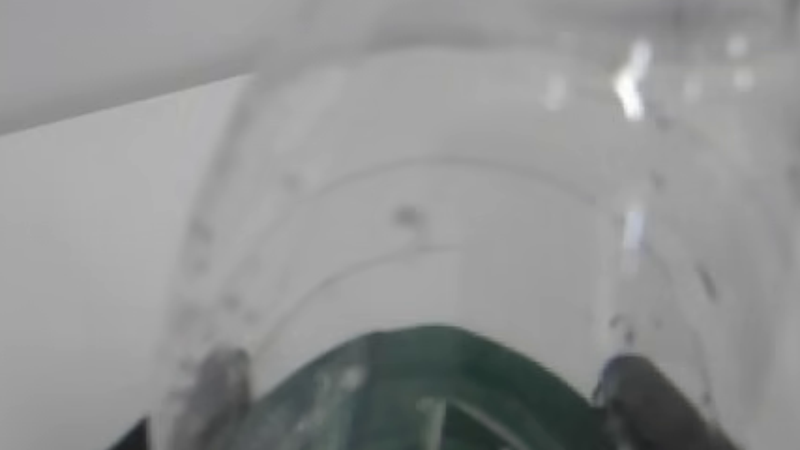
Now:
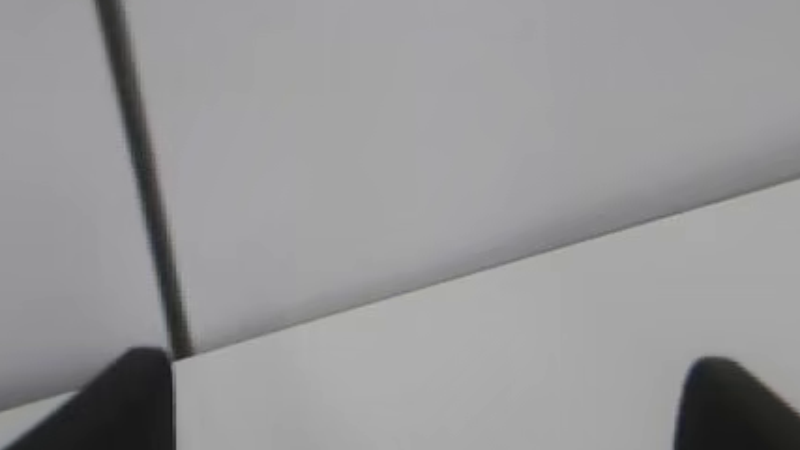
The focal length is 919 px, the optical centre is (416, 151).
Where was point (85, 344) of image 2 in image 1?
out of view
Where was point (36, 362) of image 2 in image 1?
out of view
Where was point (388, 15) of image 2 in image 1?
out of view
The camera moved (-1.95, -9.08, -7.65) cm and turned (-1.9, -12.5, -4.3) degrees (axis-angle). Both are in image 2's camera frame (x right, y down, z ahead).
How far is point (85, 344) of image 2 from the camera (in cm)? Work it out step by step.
Match in image 1: out of view, so can't triangulate
Estimated depth ≈ 36.0 cm
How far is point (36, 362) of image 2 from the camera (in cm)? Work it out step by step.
Match in image 1: out of view, so can't triangulate
Estimated depth ≈ 35.7 cm
